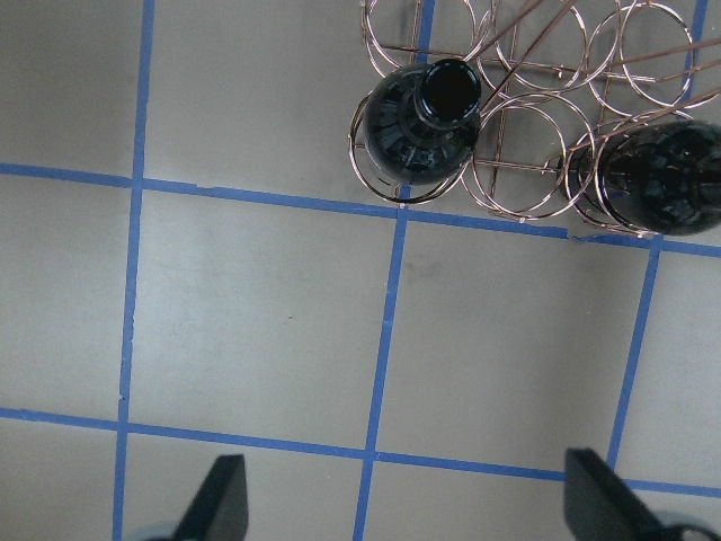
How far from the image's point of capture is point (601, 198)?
1.197ft

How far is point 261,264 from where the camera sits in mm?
487

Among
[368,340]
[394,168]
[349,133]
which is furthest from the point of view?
[368,340]

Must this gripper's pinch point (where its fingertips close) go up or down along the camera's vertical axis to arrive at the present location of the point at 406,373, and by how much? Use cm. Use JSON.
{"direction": "down", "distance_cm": 4.3}

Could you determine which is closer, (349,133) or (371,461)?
(349,133)

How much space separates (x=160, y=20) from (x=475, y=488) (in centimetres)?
52.8

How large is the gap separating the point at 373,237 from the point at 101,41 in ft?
0.973

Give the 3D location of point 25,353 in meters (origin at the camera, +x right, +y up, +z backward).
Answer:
(-0.331, -0.084, -0.501)

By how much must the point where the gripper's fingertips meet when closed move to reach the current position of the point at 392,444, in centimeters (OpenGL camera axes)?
(1.4, -11.5, -35.3)

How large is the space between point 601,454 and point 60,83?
617 mm

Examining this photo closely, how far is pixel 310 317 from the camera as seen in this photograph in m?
0.494

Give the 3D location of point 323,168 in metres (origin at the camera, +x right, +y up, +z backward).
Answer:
(-0.039, 0.090, -0.474)

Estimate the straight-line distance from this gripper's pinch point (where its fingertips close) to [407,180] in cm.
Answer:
19.8

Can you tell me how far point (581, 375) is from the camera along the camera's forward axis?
1.644 ft

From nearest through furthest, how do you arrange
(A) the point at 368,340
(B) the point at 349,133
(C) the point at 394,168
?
(C) the point at 394,168, (B) the point at 349,133, (A) the point at 368,340

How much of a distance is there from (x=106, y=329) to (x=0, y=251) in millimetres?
121

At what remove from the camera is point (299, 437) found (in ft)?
1.681

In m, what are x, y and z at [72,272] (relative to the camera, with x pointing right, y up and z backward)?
(-0.277, -0.005, -0.489)

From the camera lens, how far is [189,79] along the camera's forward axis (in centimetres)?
46.3

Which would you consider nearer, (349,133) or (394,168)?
(394,168)

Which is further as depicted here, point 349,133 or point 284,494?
point 284,494

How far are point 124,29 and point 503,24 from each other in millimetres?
333

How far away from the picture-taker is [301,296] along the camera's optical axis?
1.612 ft

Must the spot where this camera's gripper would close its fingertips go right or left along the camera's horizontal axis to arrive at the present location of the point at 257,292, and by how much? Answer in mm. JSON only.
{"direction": "left", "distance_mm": 114}

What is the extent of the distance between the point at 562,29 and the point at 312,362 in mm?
377

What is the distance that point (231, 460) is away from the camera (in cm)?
13.9

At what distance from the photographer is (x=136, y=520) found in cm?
52.7
